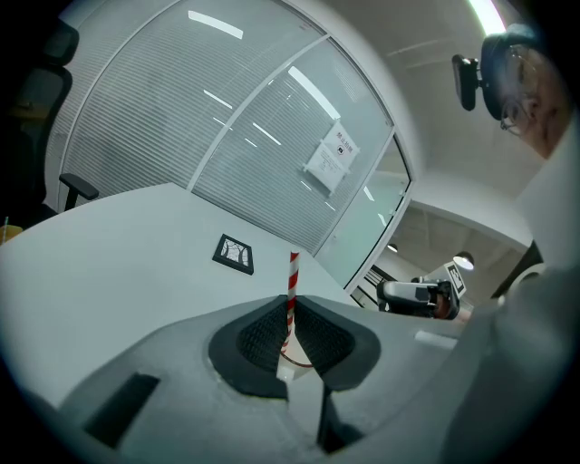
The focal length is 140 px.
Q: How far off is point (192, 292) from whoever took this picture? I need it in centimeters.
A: 19.7 centimeters
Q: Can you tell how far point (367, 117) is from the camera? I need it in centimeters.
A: 91.5 centimeters
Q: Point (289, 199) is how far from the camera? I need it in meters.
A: 0.950 meters
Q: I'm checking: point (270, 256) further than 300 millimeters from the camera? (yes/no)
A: yes
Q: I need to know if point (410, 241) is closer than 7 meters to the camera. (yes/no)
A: yes
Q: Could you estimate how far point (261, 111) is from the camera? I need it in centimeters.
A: 65.6 centimeters
